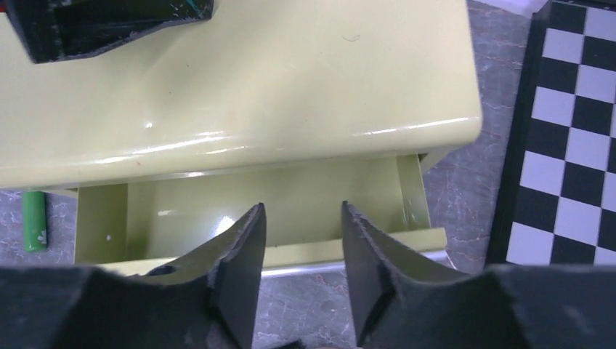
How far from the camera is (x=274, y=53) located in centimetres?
16.4

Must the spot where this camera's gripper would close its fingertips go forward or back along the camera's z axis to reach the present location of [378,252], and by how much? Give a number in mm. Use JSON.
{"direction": "back", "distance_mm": 63}

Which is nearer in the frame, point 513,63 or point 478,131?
point 478,131

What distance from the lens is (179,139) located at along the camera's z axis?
0.17 meters

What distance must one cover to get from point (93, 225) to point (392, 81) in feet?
0.73

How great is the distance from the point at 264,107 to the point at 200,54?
4.5cm

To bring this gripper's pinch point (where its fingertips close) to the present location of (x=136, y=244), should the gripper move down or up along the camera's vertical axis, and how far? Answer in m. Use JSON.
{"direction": "down", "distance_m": 0.042}

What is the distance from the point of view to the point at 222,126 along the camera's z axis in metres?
0.17

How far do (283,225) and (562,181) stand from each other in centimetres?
26.1

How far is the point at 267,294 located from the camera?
31.7cm

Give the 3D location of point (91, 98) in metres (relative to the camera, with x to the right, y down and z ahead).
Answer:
(-0.118, -0.042, 0.170)

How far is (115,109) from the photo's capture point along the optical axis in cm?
16.9

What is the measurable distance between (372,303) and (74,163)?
6.78 inches

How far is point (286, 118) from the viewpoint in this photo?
163 mm

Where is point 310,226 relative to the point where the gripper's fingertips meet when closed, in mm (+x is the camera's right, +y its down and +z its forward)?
(5, 27, 118)

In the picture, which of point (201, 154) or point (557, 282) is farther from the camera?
point (201, 154)

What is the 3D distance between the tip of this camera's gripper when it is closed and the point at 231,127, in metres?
0.06

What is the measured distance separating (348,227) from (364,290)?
1.43 inches

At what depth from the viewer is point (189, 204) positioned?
0.886 ft

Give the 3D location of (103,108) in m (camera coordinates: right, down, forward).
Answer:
(-0.110, -0.036, 0.169)

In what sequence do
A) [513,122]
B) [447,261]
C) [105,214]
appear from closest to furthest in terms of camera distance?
1. [105,214]
2. [447,261]
3. [513,122]

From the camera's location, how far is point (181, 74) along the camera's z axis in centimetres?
16.8

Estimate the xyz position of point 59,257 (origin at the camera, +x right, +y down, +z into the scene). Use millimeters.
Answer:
(-271, 89, 340)

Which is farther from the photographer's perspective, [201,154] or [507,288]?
[201,154]

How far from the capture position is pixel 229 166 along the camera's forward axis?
0.17 metres

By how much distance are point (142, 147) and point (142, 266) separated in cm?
7.4

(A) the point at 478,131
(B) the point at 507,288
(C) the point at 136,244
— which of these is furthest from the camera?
(C) the point at 136,244
